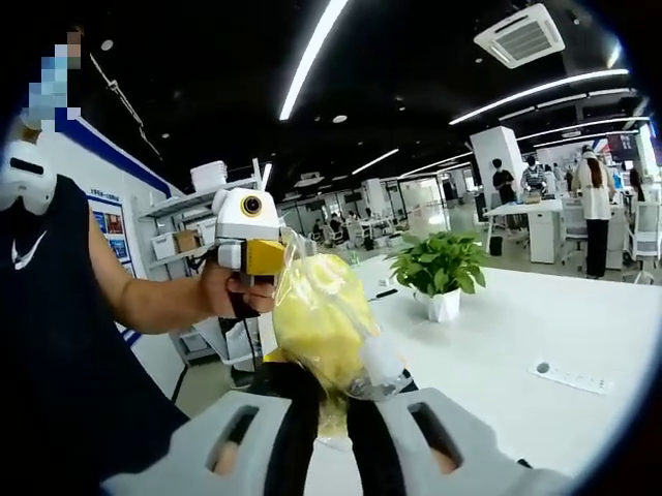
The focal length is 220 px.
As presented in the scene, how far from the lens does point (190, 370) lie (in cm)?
175.4

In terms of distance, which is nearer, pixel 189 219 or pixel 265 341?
pixel 265 341

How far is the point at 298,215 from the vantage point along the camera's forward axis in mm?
5912

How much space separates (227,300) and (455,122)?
15.584ft

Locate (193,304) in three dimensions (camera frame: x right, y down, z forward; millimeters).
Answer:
(-200, 88, 260)

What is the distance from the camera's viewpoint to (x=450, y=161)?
17.133ft

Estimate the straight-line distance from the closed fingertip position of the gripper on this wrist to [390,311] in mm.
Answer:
849

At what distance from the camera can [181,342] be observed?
187.7cm

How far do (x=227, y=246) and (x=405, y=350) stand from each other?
64.2 centimetres

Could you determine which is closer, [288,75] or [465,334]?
[465,334]

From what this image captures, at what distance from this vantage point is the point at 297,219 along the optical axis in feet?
19.466

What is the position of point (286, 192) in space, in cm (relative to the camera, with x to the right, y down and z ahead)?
(-129.0, -140.3, 583.1)

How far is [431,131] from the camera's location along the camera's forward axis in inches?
165.56

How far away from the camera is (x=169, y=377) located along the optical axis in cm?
135.3

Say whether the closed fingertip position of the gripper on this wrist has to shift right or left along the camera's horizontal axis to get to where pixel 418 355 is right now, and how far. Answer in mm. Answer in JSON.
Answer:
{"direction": "right", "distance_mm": 250}

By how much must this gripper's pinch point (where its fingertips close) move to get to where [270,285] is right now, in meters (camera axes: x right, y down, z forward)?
(-0.083, -0.007, 0.113)

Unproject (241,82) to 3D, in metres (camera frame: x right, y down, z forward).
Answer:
(-0.976, -1.730, 1.710)

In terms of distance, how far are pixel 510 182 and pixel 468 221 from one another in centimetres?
187.6

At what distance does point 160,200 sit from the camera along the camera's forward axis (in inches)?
96.03

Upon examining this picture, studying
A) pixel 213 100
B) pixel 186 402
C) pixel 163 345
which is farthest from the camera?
pixel 213 100

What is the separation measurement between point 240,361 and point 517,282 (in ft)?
4.878

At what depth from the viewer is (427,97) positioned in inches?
106.35

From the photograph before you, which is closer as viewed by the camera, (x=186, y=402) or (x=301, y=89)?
(x=186, y=402)

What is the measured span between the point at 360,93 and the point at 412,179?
3.529 meters

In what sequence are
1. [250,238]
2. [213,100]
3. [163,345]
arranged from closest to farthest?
[250,238]
[163,345]
[213,100]

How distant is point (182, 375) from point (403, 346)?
2355 millimetres

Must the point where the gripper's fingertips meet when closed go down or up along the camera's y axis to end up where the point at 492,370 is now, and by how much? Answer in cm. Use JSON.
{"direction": "down", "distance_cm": 27.5}
